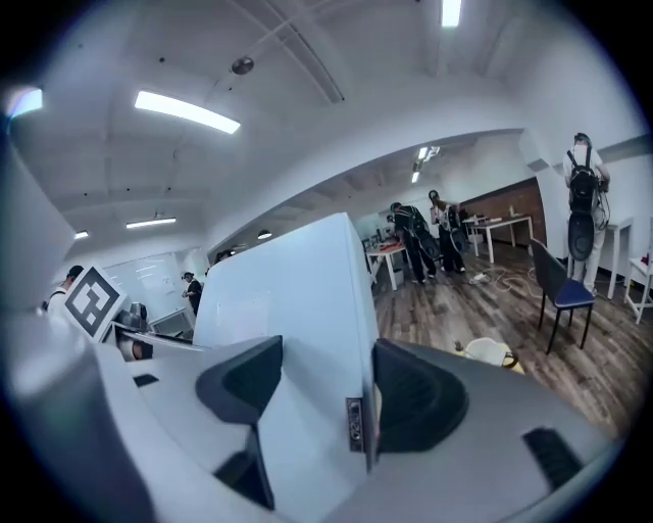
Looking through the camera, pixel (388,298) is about 250 cm away.
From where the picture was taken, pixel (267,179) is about 284 cm away.
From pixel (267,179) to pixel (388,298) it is 330 cm.
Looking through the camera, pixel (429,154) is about 342 cm away.
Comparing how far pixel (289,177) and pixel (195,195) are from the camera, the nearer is pixel (289,177).
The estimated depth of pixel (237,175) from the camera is 314 cm.
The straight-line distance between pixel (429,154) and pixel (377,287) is 408 cm.
